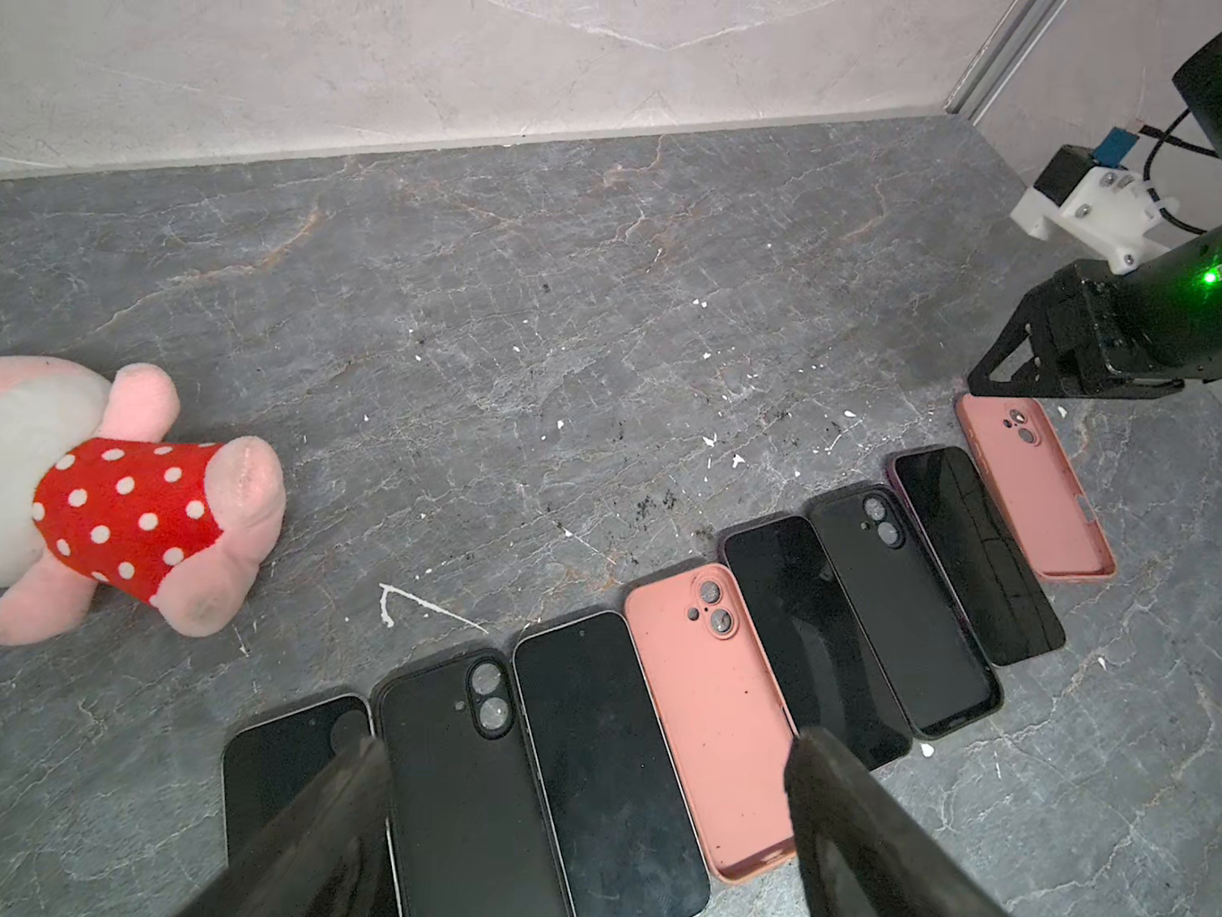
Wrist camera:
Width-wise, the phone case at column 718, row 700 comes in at 74 mm.
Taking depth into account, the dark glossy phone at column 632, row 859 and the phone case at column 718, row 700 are 91 mm apart.
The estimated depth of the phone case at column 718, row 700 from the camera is 320 mm.
